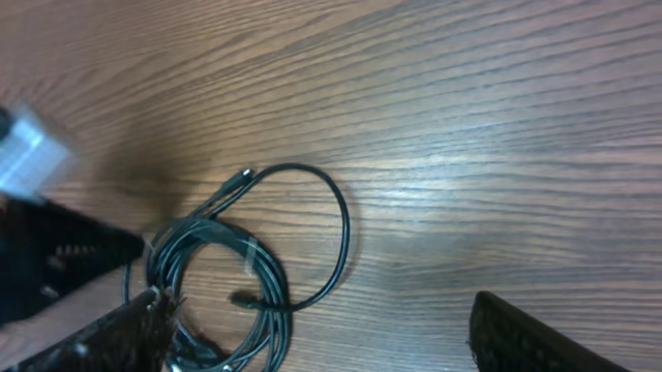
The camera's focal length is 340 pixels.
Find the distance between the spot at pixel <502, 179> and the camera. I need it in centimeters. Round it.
Depth: 21 cm.
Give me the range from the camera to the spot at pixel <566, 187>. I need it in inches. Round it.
That's 8 in.
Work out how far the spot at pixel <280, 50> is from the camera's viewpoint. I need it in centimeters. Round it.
About 27 cm.
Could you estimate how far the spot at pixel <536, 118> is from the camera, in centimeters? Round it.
21 cm.
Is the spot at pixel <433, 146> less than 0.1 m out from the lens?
No
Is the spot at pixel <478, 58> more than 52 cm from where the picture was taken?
No
